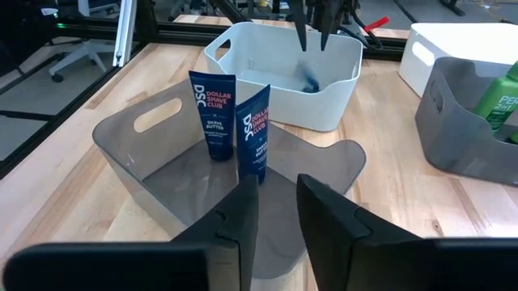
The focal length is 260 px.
Prompt: Is the gripper to the right or left of the grey tray @ [468, 152] in the image? Return JSON.
Response: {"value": "left"}

Prompt: In the camera's frame, what displacement brings the grey tray @ [468, 152] to where the green bottle @ [497, 105] is? Give left/right, up/down and forward/back. I need it in cm. Round it. Use signs: + is right and down and forward. Return JSON.
Response: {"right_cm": 6, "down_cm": -5, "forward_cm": 3}

